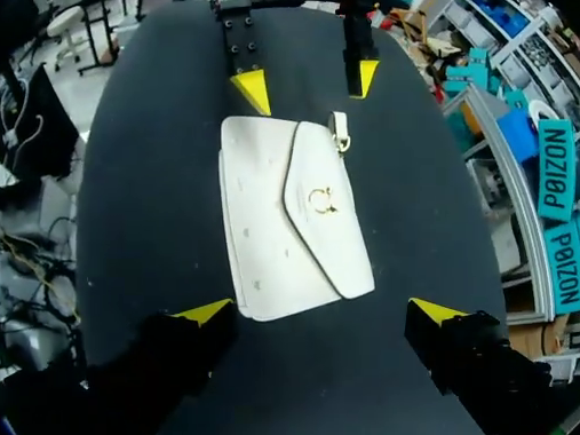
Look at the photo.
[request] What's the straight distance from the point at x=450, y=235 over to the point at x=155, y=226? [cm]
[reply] That's roughly 42.8 centimetres.
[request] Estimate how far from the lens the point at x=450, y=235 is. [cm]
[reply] 33.9 centimetres or so.
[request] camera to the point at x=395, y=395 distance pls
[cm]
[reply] Close to 23.4 centimetres.
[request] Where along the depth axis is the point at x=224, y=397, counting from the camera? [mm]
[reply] That's 198 millimetres.
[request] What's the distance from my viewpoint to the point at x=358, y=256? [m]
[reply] About 0.227 metres.
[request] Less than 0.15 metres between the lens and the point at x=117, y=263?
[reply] no
